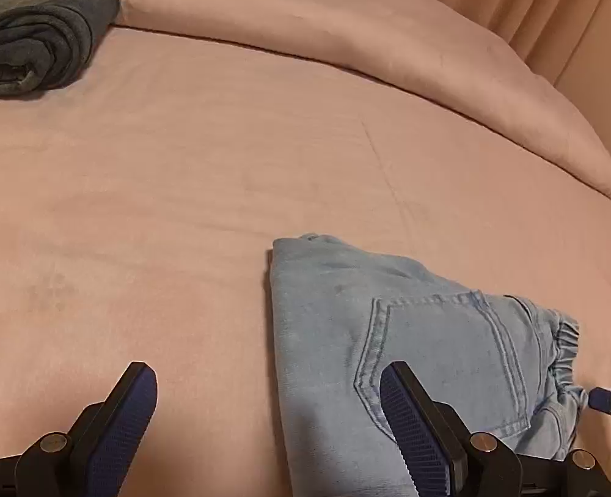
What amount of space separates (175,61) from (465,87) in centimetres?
45.2

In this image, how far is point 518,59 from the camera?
991mm

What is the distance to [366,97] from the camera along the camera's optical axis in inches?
19.42

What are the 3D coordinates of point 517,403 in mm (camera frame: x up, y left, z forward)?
(-88, -127, 186)

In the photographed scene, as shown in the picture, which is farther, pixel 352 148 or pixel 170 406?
pixel 352 148

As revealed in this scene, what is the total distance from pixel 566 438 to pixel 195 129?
1.239 ft

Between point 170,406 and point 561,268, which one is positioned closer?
point 170,406

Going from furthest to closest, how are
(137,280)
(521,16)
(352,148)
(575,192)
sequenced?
(521,16), (575,192), (352,148), (137,280)

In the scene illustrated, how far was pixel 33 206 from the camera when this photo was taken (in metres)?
0.214

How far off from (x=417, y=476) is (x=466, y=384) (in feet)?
0.404

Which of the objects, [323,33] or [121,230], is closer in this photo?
[121,230]

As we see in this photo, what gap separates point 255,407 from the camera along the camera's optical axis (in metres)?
0.187

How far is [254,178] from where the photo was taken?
0.998 feet

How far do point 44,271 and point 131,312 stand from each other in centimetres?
6.3

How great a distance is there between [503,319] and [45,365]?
0.873 feet

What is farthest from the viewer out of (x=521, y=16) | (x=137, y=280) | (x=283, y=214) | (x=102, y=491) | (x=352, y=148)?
(x=521, y=16)

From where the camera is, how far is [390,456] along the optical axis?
0.154m

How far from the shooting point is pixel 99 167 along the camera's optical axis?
10.10 inches

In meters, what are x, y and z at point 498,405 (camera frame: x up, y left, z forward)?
(-0.086, -0.112, 0.183)

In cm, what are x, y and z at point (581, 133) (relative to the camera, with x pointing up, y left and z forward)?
(26.6, -63.2, 67.0)

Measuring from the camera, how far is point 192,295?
0.218 metres

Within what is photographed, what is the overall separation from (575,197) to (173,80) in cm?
71.5

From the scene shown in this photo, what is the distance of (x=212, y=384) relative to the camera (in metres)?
0.187
